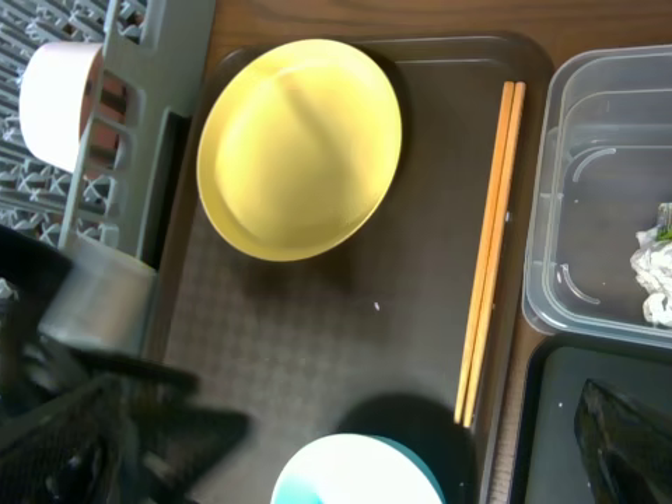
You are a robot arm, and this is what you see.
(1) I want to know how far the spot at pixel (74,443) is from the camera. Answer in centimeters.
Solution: Measured from the camera, the spot at pixel (74,443) is 8.6 centimeters away.
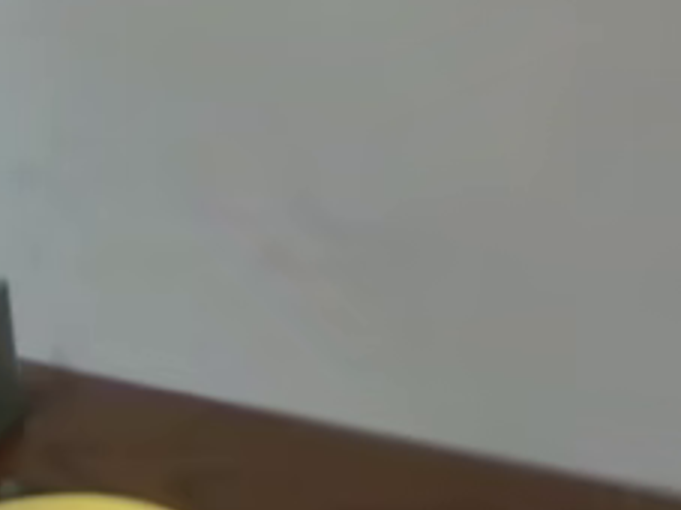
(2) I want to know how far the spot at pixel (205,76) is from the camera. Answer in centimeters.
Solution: Measured from the camera, the spot at pixel (205,76) is 64.5 centimeters away.
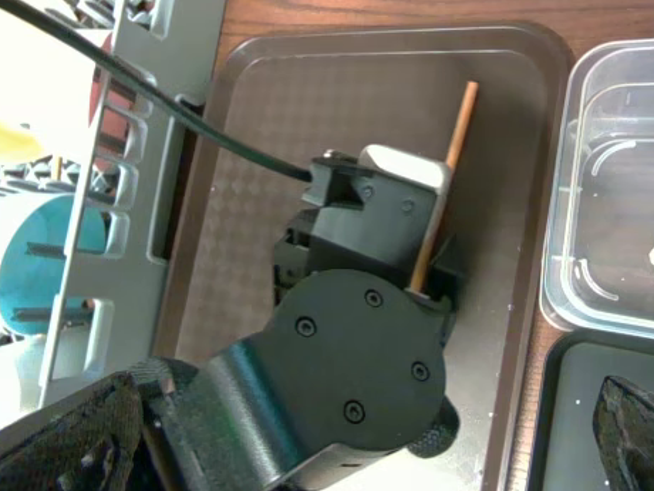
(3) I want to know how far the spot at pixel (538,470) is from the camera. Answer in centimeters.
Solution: Measured from the camera, the spot at pixel (538,470) is 27.0 centimeters away.
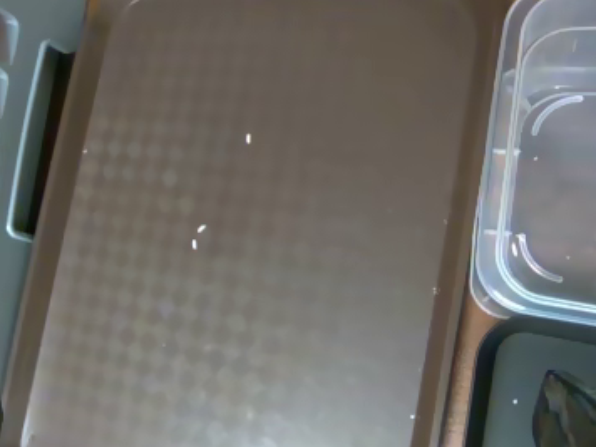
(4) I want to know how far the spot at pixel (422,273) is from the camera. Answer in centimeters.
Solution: Measured from the camera, the spot at pixel (422,273) is 31.4 centimeters away.
